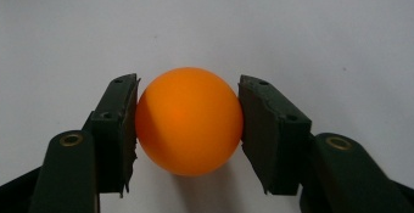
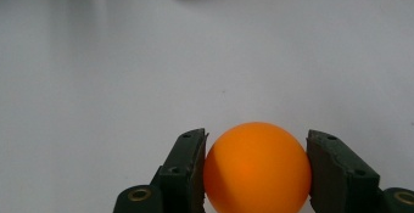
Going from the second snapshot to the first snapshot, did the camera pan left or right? right
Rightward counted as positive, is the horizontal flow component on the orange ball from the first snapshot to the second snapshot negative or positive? positive
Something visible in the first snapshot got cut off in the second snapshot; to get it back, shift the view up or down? down
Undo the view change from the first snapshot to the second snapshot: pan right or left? right
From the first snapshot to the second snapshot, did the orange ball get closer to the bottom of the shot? yes
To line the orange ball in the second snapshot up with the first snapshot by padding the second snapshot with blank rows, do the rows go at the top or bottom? bottom
